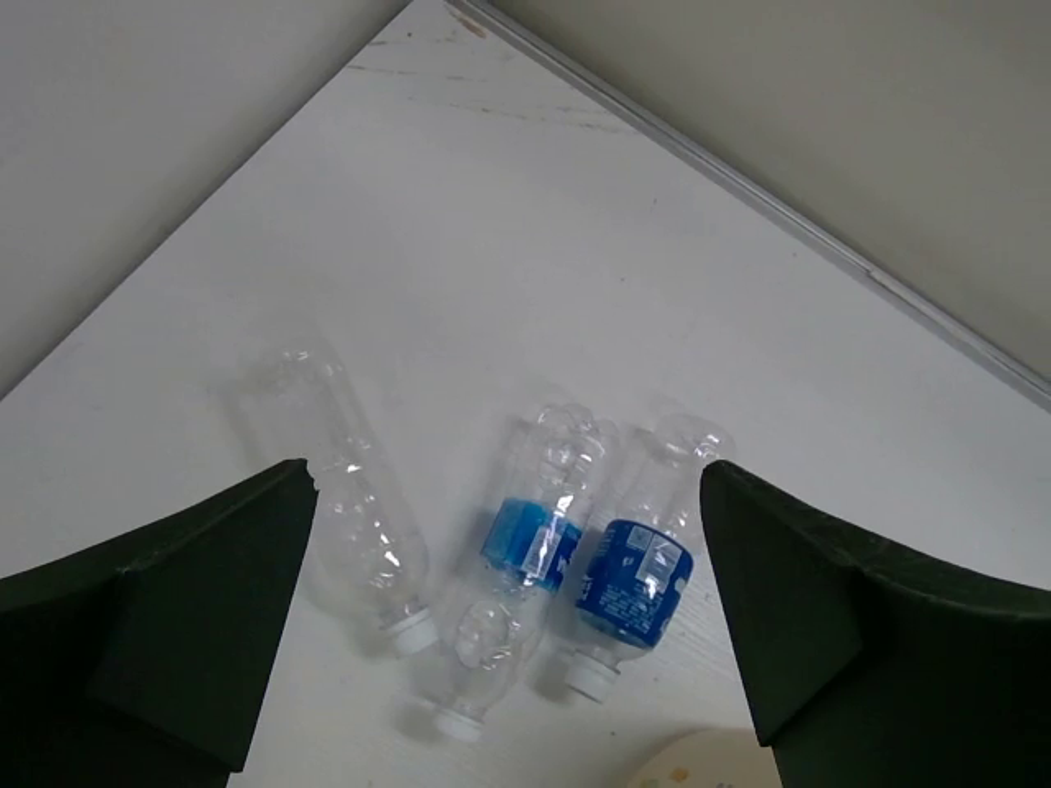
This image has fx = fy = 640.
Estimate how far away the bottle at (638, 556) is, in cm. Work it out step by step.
Physical size ~ 6.3 cm
Edge pixels: (599, 544), (690, 573)
Size in the image = sqrt((690 - 599)**2 + (573 - 544)**2) = 96 px
Distance = focal length * physical size / size in the image = 640 * 6.3 / 96 = 42.0 cm
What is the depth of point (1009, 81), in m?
0.489
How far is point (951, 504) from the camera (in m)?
0.577
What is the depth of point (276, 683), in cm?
39.6
